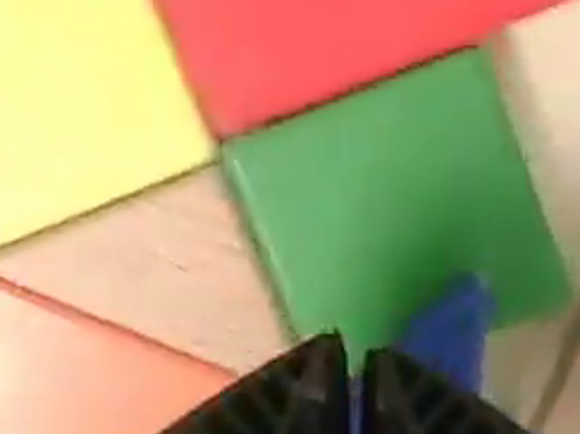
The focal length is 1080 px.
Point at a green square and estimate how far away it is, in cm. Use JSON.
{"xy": [392, 189], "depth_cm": 14.0}
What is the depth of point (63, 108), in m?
0.139
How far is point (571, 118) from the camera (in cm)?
14.6
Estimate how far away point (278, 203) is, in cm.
14.0
